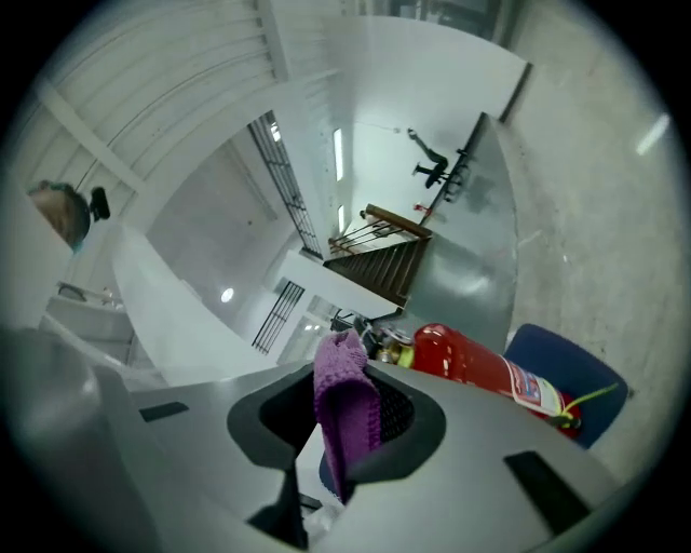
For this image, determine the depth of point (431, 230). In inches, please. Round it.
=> Point (431, 230) sits about 100 inches away.
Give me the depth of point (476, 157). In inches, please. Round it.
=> Estimated at 57 inches.
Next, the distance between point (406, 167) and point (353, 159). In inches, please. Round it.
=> Around 46 inches, point to point.
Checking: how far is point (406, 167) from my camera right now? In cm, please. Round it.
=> It's roughly 270 centimetres from the lens.
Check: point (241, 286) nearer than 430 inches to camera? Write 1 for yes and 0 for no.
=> 1
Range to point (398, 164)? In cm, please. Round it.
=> The depth is 272 centimetres.
